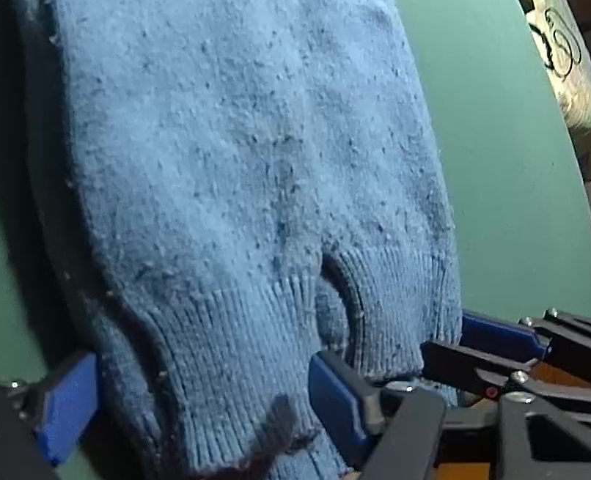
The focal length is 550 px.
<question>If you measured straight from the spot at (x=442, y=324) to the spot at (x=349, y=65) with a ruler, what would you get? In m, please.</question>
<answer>0.132</answer>
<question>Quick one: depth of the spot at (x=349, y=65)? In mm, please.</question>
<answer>260</answer>
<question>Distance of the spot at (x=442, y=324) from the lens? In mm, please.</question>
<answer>250</answer>
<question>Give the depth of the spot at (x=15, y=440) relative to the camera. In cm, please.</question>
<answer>7.5</answer>
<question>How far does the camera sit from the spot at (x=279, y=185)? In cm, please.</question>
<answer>20.5</answer>
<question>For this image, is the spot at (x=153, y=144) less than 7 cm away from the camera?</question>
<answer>No.</answer>
